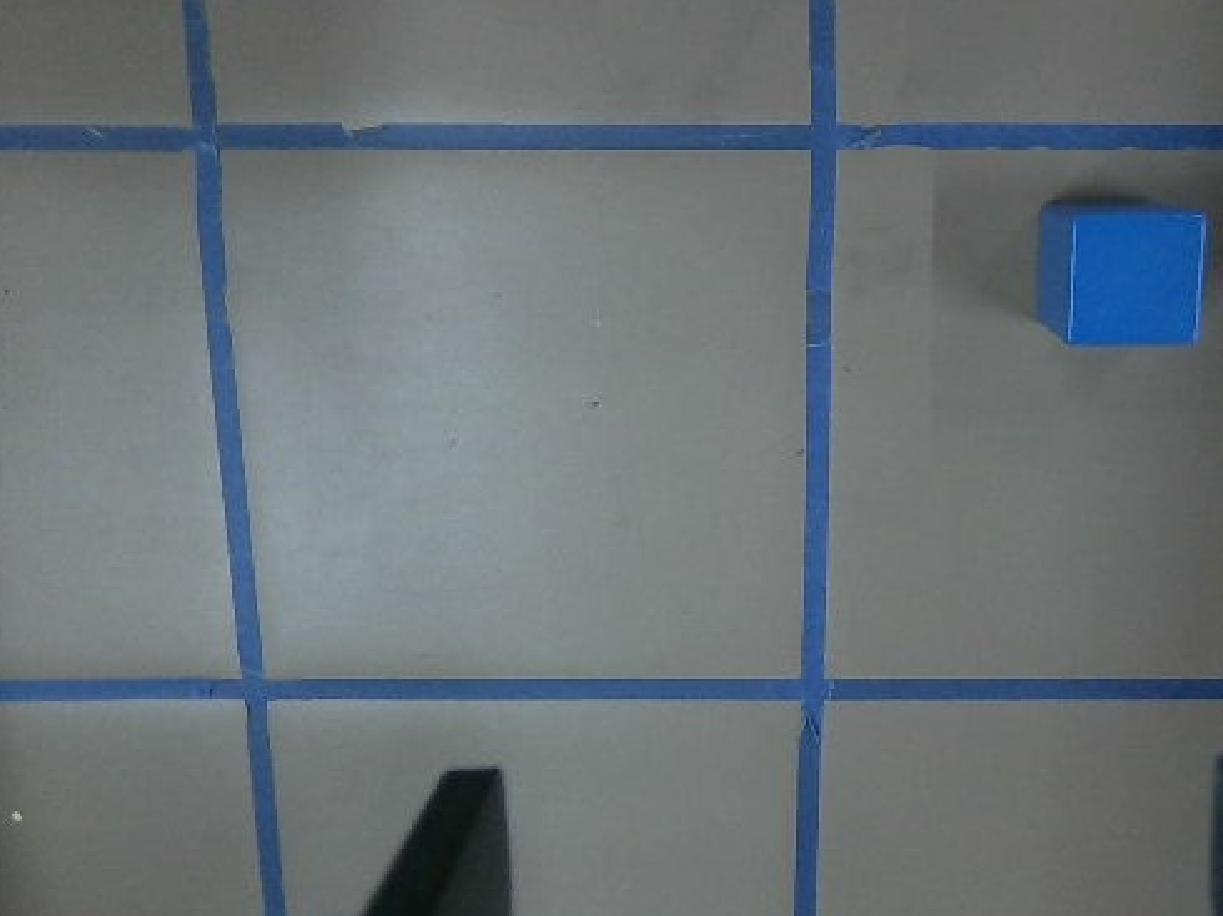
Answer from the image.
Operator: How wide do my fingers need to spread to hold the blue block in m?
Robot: 0.060
